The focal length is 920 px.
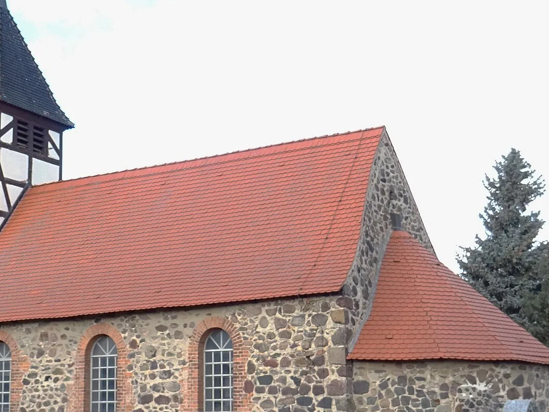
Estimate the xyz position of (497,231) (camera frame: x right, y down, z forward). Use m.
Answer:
(6.14, 0.73, 26.06)

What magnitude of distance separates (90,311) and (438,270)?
22.2ft

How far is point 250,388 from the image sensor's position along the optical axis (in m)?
16.3

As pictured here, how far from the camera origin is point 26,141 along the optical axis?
2348 cm

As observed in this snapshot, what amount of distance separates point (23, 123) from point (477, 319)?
12821 millimetres

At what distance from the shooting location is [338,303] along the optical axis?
15.9m

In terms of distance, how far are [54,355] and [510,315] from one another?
41.7ft

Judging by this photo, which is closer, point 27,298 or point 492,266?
point 27,298

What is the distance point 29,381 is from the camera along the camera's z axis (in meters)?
18.5

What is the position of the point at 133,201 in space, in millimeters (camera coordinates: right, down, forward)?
(-3221, -97, 20998)

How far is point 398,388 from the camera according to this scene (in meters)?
15.7

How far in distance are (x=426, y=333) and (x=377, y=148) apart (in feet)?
14.0

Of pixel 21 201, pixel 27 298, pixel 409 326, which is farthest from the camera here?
pixel 21 201

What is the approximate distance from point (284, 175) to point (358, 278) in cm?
366

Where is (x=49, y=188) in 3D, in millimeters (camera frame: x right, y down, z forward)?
(-5614, -436, 22933)

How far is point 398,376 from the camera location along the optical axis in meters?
15.7

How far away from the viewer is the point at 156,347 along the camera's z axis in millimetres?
17324

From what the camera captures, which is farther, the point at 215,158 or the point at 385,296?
the point at 215,158

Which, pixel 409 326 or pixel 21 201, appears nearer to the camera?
pixel 409 326

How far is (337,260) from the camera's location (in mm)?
16360

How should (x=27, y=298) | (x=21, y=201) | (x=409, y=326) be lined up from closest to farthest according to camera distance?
(x=409, y=326) < (x=27, y=298) < (x=21, y=201)

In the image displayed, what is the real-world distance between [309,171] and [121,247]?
4.28 meters

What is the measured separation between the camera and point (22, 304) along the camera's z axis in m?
18.9
